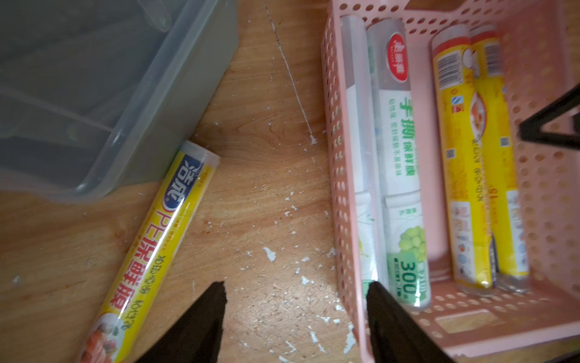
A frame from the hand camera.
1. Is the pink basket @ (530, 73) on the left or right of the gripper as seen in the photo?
right
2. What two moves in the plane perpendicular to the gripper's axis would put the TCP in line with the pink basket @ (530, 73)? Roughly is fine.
0.28 m to the right / 0.08 m up
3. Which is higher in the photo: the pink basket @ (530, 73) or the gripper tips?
the pink basket @ (530, 73)
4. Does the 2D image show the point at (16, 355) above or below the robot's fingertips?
below
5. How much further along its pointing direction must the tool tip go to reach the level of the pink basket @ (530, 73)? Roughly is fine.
~0.20 m
